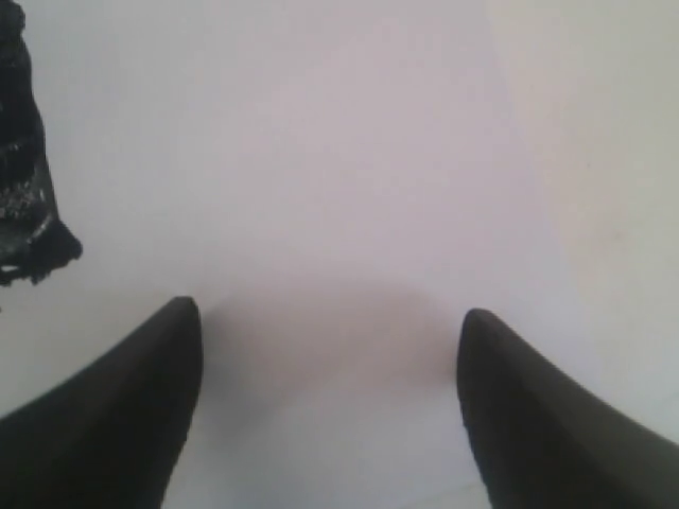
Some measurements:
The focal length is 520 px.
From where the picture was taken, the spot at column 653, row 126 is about 14 cm away.
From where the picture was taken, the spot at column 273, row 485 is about 13 cm away.
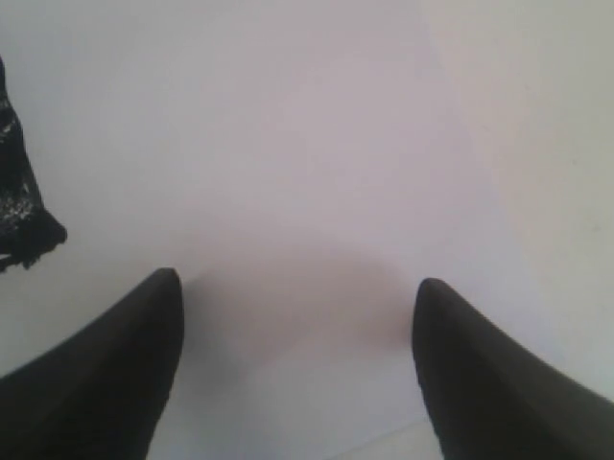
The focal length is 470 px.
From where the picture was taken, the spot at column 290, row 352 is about 13 cm away.
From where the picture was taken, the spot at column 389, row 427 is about 13 cm away.
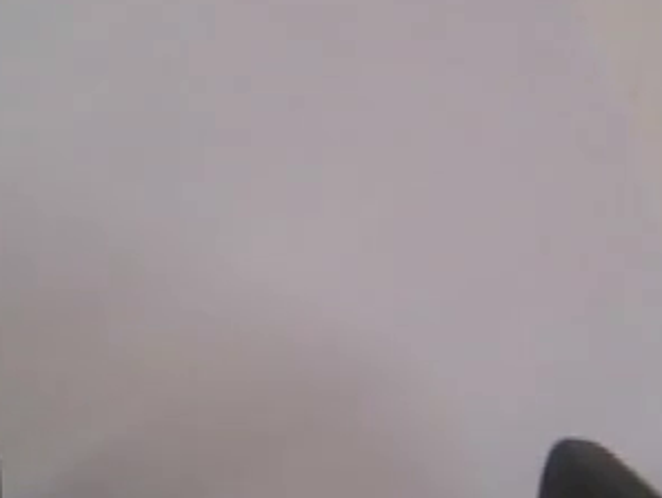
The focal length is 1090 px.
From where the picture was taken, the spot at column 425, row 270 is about 15 cm away.
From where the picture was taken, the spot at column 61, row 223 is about 15 cm away.
